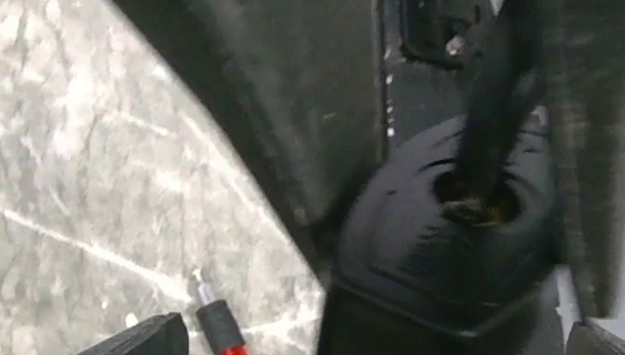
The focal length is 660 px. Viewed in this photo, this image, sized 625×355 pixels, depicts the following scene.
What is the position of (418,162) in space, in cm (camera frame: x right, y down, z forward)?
(1.5, -0.2, 9.5)

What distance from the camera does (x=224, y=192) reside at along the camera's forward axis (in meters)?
0.38

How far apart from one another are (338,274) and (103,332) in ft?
0.93

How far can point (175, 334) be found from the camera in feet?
0.48

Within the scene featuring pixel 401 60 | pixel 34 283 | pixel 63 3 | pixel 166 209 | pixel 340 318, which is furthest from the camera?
pixel 401 60

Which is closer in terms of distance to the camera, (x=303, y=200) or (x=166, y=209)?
(x=303, y=200)

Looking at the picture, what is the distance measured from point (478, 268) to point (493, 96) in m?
0.02

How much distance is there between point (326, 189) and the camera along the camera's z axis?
8.6cm

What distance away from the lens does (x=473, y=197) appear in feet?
0.28

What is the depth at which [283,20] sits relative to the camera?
7.7 cm

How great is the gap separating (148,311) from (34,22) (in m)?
0.17

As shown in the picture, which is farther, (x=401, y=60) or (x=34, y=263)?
(x=401, y=60)

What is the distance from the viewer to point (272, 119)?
78 millimetres

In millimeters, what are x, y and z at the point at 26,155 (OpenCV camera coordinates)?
(-143, -10, 360)

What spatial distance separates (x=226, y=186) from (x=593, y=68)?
33.1 cm

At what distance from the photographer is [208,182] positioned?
1.247ft

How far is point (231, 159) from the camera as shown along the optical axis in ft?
1.28

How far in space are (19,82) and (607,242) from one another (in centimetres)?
35.7

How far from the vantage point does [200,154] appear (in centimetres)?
38.6

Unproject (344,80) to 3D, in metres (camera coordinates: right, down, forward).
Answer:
(0.005, -0.013, 0.090)

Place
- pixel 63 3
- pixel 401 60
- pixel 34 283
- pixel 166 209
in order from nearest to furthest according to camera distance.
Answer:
1. pixel 34 283
2. pixel 166 209
3. pixel 63 3
4. pixel 401 60
